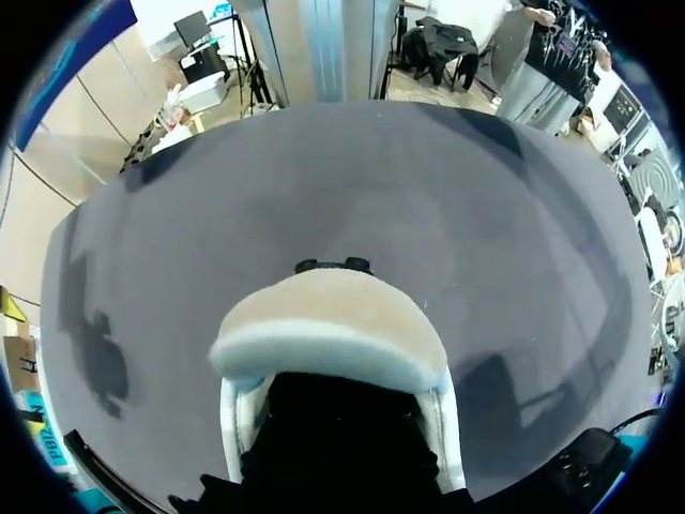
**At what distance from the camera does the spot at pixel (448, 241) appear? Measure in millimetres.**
around 160 mm

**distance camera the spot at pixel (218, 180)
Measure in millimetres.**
around 187 mm

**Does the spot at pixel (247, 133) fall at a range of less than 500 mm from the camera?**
yes

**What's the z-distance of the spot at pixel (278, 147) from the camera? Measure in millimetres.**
around 195 mm

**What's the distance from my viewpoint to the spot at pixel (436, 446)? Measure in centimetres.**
around 5.0 cm

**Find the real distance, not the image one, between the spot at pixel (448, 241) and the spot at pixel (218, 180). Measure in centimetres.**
around 21.3 cm

